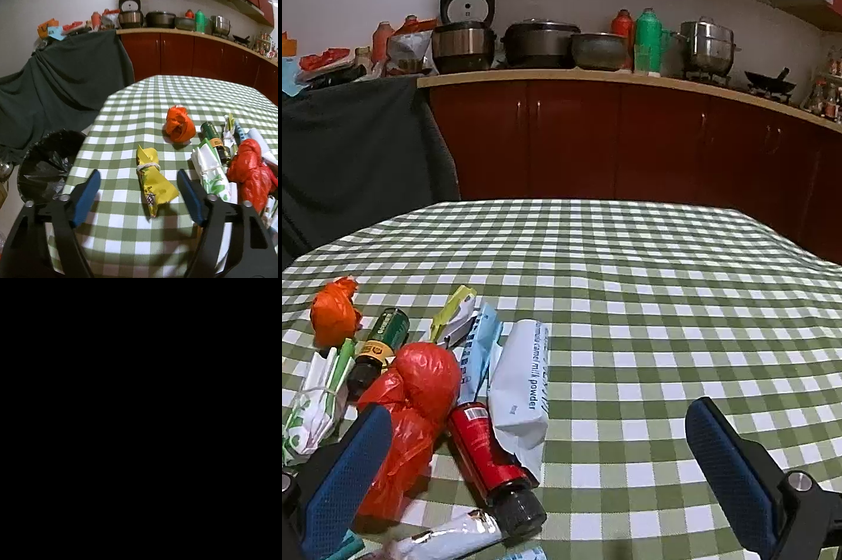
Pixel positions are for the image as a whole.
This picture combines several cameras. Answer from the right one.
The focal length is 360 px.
the white milk powder bag near (524, 381) - width (mm) = 30
which nearer the white milk powder bag near (524, 381) or the red bottle near (492, 458) = red bottle
